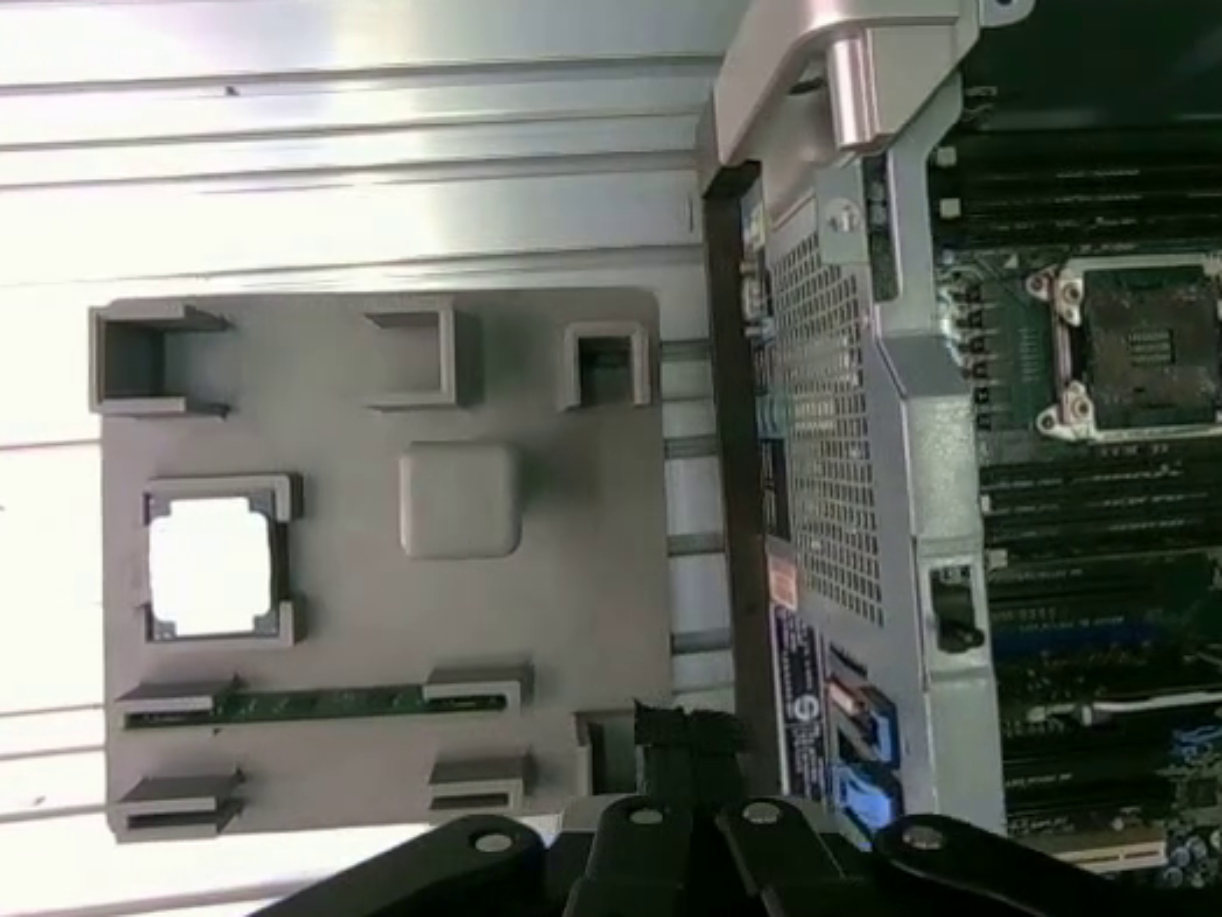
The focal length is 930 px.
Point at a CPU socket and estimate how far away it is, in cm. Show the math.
Position in the image: (1150, 327)
Edges: (1136, 257), (1148, 439)
Span in the image = sqrt((1148 - 1136)**2 + (439 - 257)**2) = 182 px
Real span ~ 7.4 cm
Distance = focal length * real span / span in the image = 930 * 7.4 / 182 = 37.8 cm
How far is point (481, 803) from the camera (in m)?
0.34
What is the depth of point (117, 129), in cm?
36.6
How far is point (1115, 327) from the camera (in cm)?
37.3
